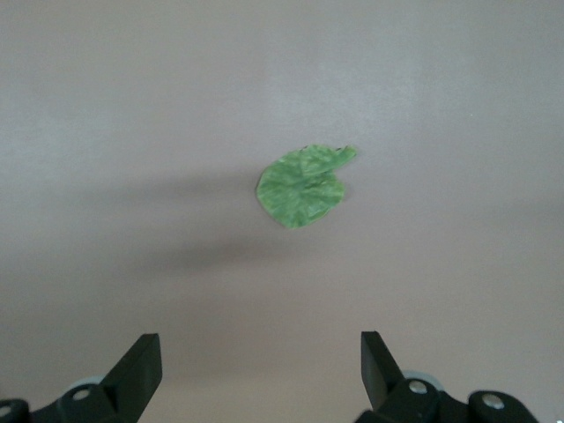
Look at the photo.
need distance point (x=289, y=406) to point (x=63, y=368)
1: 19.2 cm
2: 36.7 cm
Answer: 2
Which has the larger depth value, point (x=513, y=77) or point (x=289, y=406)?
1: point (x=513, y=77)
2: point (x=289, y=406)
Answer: 2
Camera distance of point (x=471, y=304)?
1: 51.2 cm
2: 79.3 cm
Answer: 1
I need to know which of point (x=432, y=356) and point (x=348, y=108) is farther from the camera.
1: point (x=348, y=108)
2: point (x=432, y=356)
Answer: 2
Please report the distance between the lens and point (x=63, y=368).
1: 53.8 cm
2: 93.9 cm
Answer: 1
